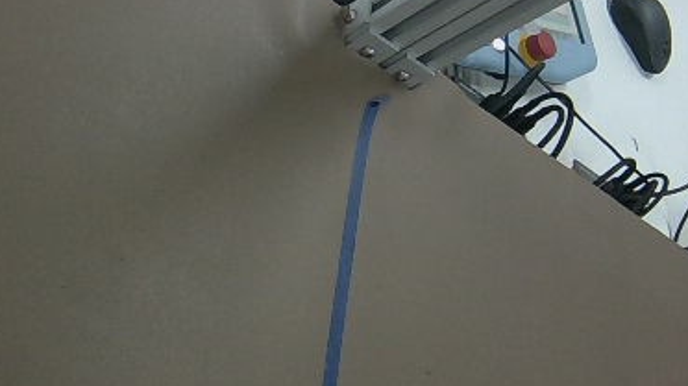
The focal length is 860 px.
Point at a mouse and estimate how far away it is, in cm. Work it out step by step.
Position in the image: (640, 17)
Edges: (626, 40), (667, 14)
Span in pixels = √((667 - 626)² + (40 - 14)²) = 49 px
Physical span ≈ 5.9 cm
Depth = focal length · physical span / span in pixels = 860 · 5.9 / 49 = 103.6 cm
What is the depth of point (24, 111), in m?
0.41
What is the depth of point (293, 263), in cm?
47.7
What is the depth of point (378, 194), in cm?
53.4
